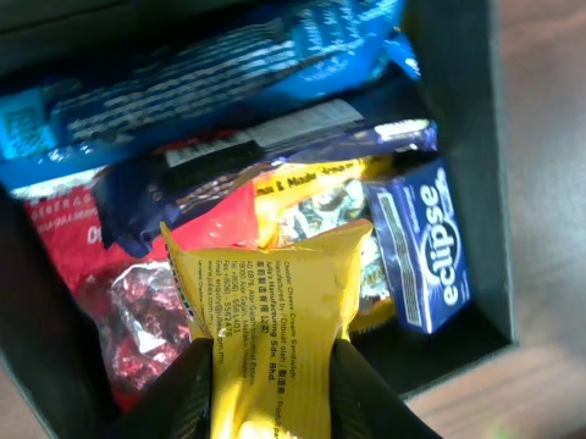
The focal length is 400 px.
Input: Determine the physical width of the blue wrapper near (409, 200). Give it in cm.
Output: Approximately 3.7 centimetres.
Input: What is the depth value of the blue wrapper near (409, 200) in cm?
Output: Looks like 17.1 centimetres.
